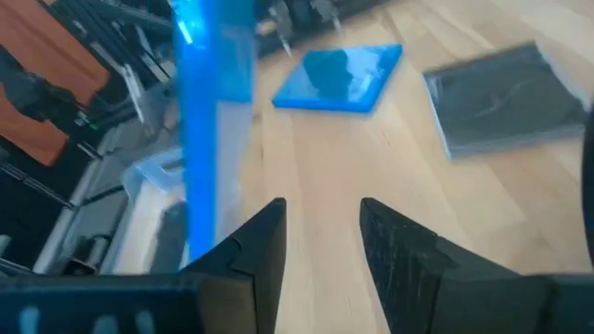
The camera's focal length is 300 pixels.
**Question:** Work out how far the surface at 83,111 is from the camera's viewpoint.
**Answer:** 0.701 meters.

**Question:** Work out how far the surface at 87,76 is from the camera's viewpoint.
**Answer:** 2.140 meters.

**Question:** Work out how far the surface at 379,33 is from the camera's viewpoint.
**Answer:** 0.506 meters.

**Question:** Work out how far the surface at 153,184 is from the camera's viewpoint.
**Answer:** 0.415 meters.

